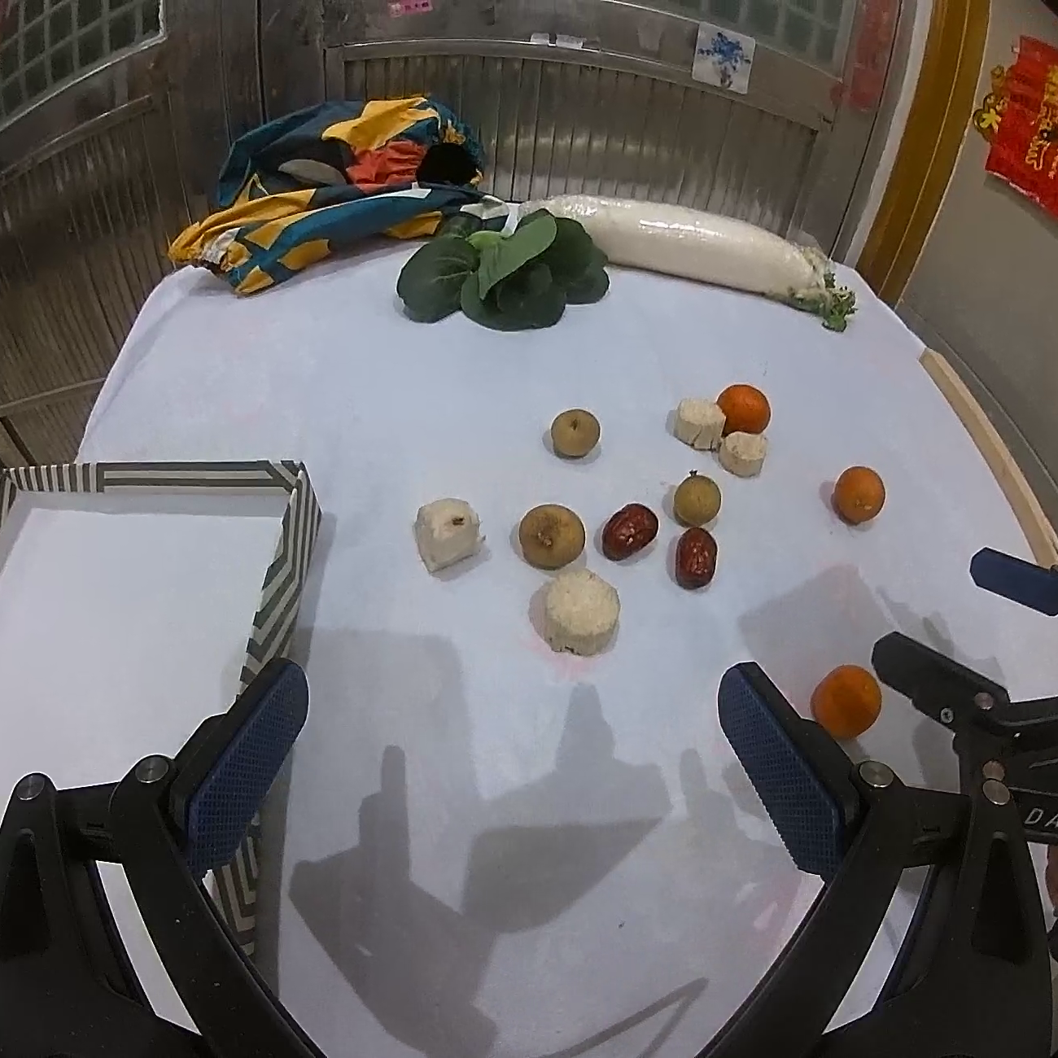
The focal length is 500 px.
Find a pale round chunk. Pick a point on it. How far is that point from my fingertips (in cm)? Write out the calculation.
Where the fingertips would meet: pixel (510, 662), depth ≈ 13.1 cm
Pale round chunk: pixel (579, 601), depth ≈ 18.9 cm
Forward = object depth − fingertip depth = 18.9 − 13.1 = 5.8 cm
Right of the fingertips ≈ 2.6 cm
Down from the fingertips ≈ -0.8 cm
Straight-line distance = √(forward² + right² + down²) = √(5.8² + 2.6² + (-0.8)²) = 6.4 cm
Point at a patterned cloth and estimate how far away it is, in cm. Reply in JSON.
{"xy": [321, 177], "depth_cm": 40.5}
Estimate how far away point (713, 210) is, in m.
0.541
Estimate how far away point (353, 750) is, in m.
0.166
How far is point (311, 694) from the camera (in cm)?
17.7
